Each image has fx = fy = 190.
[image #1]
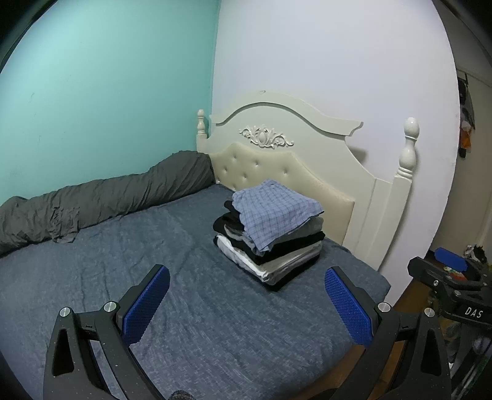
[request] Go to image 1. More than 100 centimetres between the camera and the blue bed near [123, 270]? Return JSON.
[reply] {"value": false}
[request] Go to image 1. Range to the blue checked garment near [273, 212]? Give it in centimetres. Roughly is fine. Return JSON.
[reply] {"value_cm": 45}
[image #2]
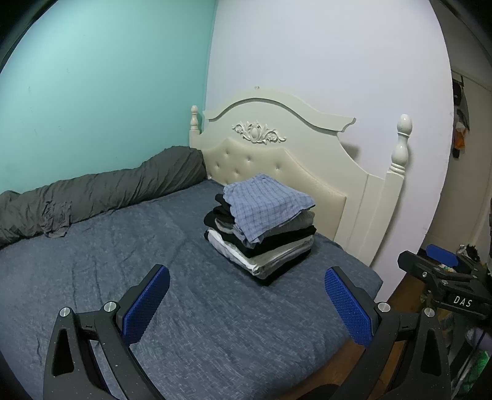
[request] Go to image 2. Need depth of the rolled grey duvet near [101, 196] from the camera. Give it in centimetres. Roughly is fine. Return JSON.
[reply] {"value_cm": 82}
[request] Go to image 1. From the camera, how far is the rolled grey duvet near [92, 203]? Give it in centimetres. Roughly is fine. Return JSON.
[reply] {"value_cm": 80}
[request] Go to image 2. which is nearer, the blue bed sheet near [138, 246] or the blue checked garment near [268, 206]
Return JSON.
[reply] {"value": "blue checked garment"}
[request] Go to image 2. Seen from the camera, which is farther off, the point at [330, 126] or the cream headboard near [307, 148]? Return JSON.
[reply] {"value": "cream headboard near [307, 148]"}
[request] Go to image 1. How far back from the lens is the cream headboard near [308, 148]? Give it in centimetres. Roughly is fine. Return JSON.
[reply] {"value_cm": 70}
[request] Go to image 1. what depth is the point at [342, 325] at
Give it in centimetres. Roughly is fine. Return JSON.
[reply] {"value_cm": 39}
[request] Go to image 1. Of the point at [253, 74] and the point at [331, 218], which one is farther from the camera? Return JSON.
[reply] {"value": "point at [253, 74]"}
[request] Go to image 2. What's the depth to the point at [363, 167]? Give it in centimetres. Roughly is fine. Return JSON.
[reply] {"value_cm": 62}
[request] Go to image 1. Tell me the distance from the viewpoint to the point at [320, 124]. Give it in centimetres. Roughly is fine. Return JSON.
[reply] {"value_cm": 61}
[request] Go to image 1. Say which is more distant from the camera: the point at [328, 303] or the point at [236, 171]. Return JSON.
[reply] {"value": "point at [236, 171]"}
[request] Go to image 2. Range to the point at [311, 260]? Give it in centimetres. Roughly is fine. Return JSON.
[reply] {"value_cm": 61}
